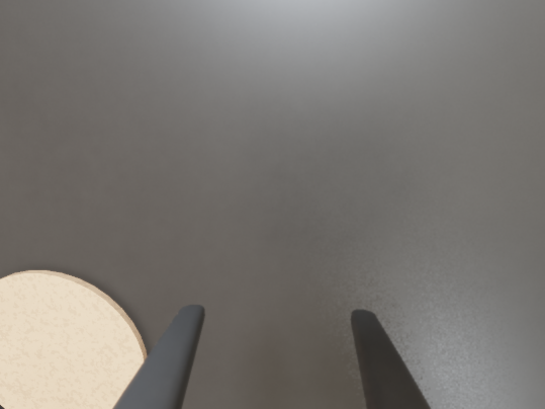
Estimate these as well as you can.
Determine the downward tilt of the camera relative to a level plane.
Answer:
74 degrees.
